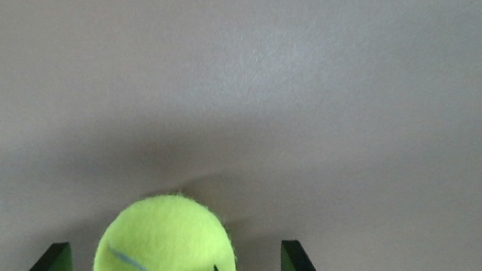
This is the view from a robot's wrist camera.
[INFO] sideways move to the ball at pixel x=163, y=266: Left 0.005 m
